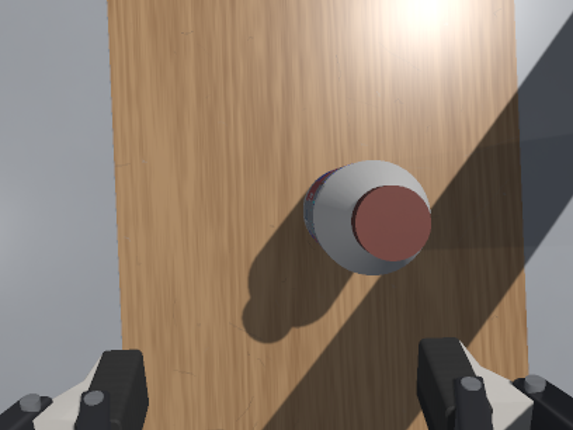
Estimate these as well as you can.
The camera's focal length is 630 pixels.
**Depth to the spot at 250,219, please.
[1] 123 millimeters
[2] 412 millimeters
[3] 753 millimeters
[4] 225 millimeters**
2

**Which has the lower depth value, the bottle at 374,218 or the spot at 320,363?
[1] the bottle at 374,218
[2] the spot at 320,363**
1

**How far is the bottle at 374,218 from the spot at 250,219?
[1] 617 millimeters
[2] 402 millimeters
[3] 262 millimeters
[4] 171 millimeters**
4

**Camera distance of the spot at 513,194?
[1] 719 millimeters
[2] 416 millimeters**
2

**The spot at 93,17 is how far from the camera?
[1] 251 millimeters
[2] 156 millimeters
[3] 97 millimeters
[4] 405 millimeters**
4

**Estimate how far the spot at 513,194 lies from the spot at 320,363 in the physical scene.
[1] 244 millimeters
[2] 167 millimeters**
2

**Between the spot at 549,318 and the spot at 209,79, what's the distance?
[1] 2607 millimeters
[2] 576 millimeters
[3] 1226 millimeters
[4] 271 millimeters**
4

